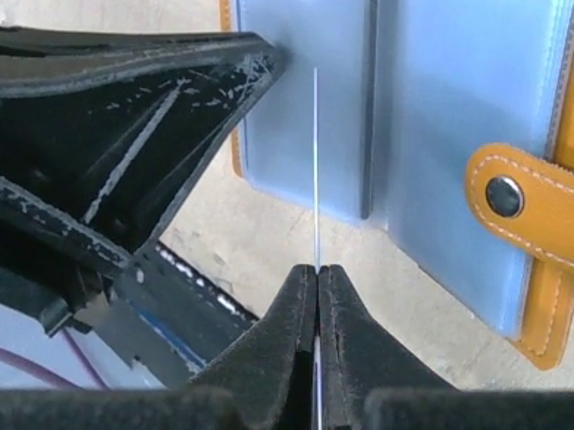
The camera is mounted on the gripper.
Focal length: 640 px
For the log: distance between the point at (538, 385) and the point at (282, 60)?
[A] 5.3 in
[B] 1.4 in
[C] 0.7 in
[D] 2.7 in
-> [A]
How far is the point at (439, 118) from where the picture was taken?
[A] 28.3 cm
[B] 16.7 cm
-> [B]
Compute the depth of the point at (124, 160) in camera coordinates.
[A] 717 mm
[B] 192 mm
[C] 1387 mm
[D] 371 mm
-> [B]
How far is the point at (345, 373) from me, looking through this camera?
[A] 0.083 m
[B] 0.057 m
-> [A]
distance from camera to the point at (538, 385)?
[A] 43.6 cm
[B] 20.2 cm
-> [B]
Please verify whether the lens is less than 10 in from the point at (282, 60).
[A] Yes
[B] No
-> [A]
